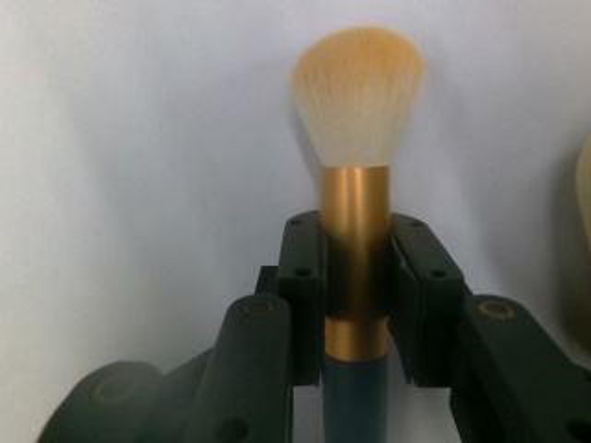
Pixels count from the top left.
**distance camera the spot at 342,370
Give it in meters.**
I'd estimate 0.081 meters.

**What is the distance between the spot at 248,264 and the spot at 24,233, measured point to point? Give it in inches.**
approx 2.4 inches

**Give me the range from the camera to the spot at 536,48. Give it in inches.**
The camera is 3.9 inches from the spot at 536,48.

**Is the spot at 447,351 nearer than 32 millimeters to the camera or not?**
no

